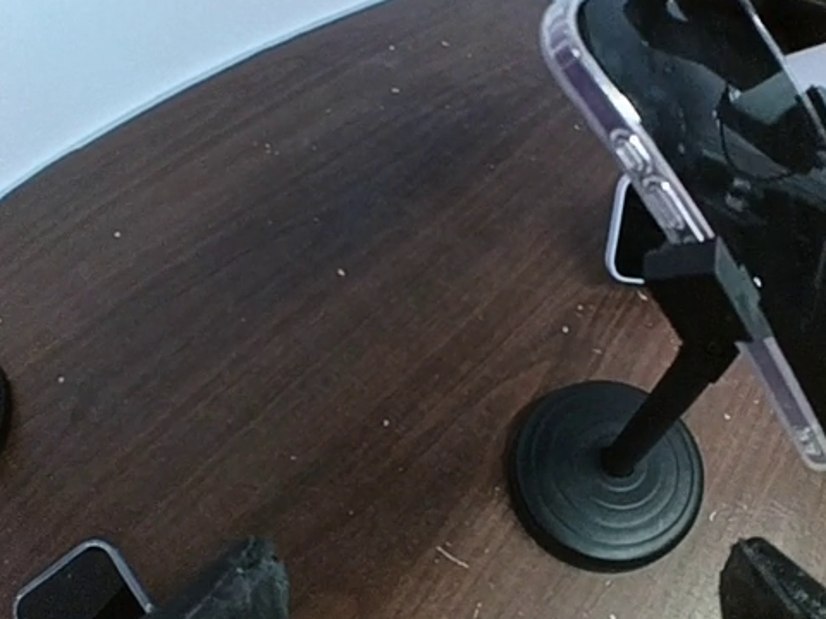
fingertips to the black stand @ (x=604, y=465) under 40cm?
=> yes
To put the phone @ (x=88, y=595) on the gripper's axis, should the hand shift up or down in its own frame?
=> down
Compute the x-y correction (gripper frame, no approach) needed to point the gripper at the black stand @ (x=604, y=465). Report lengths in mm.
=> right 53mm, down 124mm
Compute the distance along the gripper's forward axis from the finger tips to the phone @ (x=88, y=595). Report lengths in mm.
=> 57mm
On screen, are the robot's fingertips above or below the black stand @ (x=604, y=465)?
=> below
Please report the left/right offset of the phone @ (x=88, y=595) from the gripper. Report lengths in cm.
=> left 20.4cm
